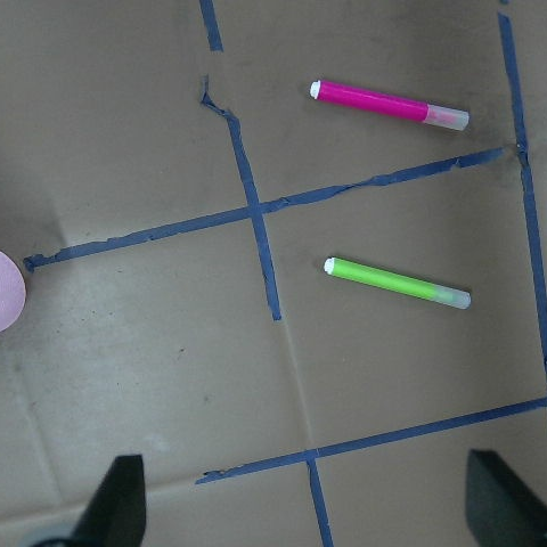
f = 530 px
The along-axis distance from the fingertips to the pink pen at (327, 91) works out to 28.9 centimeters.
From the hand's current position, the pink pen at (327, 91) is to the right.
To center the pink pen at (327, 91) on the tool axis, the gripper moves 4.0 centimeters to the right and 18.2 centimeters up.
